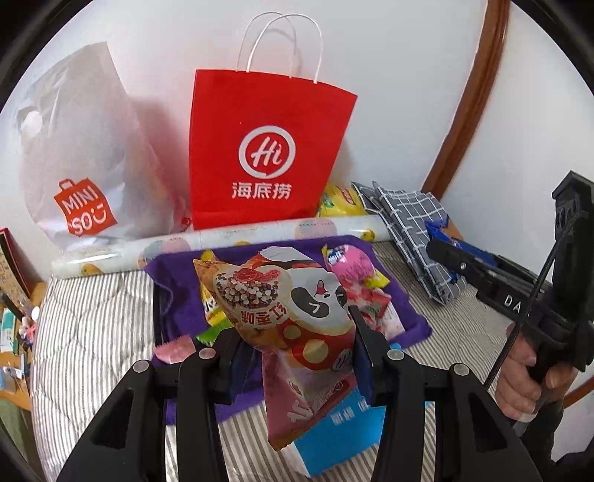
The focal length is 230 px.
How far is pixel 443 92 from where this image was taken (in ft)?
1.395

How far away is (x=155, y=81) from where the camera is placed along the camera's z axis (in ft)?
0.758

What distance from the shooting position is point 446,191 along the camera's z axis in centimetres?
62.6

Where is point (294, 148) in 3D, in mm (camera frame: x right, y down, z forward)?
(-12, -156, 318)

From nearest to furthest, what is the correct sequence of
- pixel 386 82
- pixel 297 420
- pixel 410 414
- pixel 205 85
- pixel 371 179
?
pixel 410 414 < pixel 297 420 < pixel 205 85 < pixel 386 82 < pixel 371 179

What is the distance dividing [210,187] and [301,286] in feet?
0.943

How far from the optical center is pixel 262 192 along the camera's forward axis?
0.356 m

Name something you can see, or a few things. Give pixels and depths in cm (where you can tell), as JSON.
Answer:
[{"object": "pink packet", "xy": [353, 265], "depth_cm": 31.5}, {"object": "purple cloth-lined tray", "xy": [175, 274], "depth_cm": 28.2}, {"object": "pink-and-red panda snack packet", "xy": [293, 308], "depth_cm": 8.4}, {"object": "white Miniso plastic bag", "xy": [78, 156]}]

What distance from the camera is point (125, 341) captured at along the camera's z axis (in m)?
0.203

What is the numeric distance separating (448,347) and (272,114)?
0.450 metres

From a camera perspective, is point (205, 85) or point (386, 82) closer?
point (205, 85)

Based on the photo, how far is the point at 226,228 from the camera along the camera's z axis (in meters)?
0.329

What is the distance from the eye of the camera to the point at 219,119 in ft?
0.819

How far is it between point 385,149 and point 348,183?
138mm

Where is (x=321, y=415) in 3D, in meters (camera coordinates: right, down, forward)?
(0.010, 0.081, 0.093)

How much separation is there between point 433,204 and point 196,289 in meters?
0.605

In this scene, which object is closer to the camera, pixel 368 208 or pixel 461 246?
pixel 461 246

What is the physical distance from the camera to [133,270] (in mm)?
277
